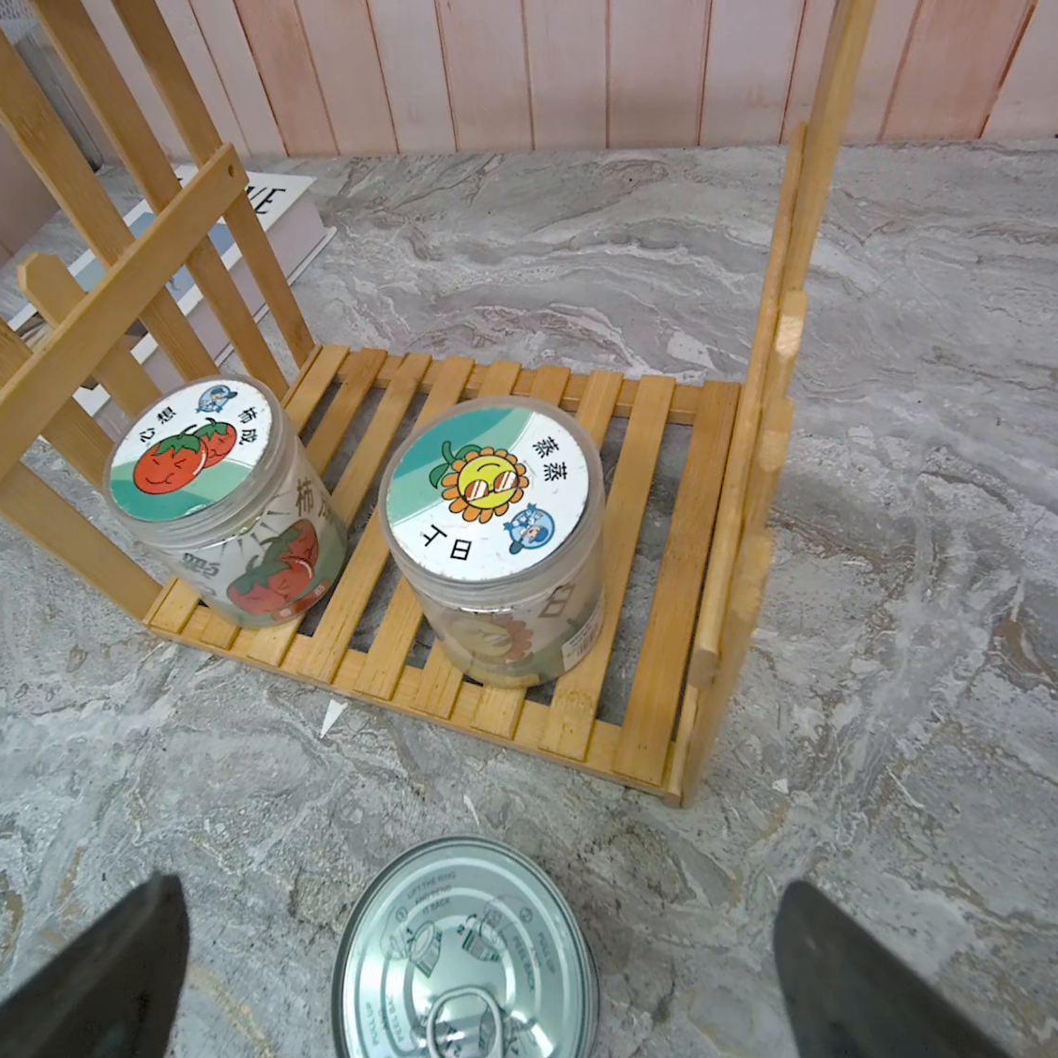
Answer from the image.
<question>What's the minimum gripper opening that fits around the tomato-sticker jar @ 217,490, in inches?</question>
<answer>2.9</answer>
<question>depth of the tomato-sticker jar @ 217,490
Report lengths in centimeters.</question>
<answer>25.7</answer>
